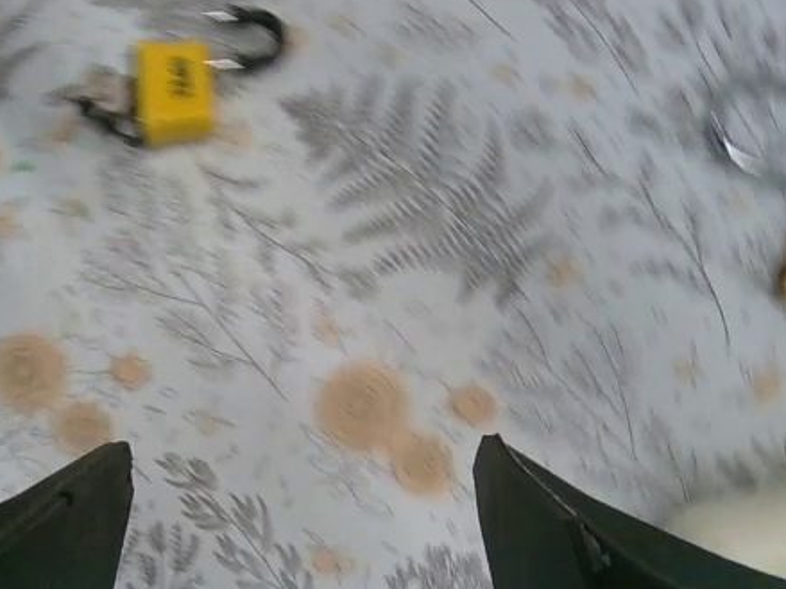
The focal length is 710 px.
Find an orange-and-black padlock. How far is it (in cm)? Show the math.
Position in the image: (156, 108)
Edges: (159, 42), (205, 137)
Size in pixels = √((205 - 159)² + (137 - 42)²) = 106 px
True size ≈ 5.0 cm
Distance from the camera = focal length × true size / size in pixels = 710 × 5.0 / 106 = 33.5 cm
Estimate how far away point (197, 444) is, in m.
0.354
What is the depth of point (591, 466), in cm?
34.7
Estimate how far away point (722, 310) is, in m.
0.349
